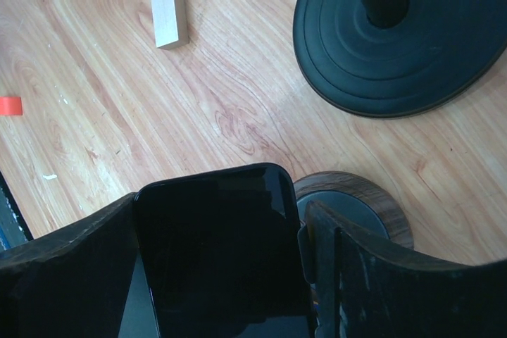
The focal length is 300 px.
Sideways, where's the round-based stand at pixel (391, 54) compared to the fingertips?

88 mm right

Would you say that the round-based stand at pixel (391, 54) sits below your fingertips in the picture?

no

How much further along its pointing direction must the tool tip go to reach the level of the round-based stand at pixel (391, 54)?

66 mm

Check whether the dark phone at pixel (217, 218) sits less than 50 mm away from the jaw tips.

yes

